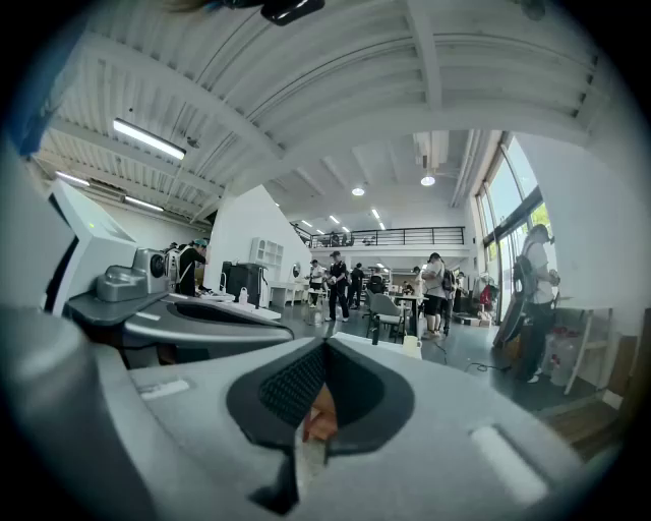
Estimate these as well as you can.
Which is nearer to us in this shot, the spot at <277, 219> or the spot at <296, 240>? the spot at <277, 219>
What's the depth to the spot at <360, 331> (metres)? roughly 2.79 m
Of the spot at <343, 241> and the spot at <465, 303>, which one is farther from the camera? the spot at <343, 241>
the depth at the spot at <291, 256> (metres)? roughly 5.34 m
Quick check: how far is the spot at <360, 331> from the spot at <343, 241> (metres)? roughly 5.22 m
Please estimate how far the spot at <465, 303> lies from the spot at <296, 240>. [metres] roughly 6.49 m
